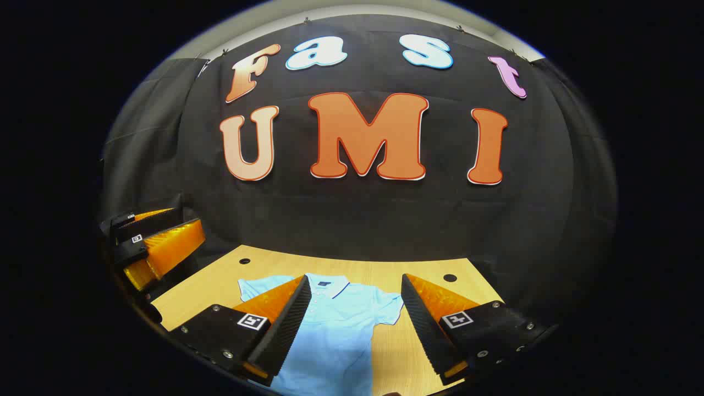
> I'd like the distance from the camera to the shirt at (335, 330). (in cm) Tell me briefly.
The depth is 31.0 cm.
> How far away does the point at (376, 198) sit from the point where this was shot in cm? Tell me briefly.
The point at (376, 198) sits about 57.3 cm away.
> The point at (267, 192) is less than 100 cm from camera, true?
Yes
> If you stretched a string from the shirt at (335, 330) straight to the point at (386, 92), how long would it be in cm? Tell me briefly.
Straight line: 74.6 cm.
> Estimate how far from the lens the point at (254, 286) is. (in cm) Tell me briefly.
I'd estimate 46.4 cm.
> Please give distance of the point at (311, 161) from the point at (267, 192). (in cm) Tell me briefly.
Around 22.5 cm, point to point.
